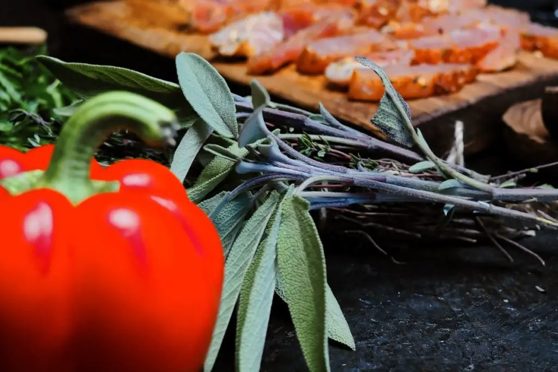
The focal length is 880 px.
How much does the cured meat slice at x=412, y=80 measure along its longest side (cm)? 7.1
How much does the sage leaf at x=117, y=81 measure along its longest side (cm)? 6.4
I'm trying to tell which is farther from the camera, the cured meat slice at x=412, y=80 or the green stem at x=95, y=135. cured meat slice
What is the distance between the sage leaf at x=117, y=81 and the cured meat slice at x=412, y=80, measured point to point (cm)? 20.4
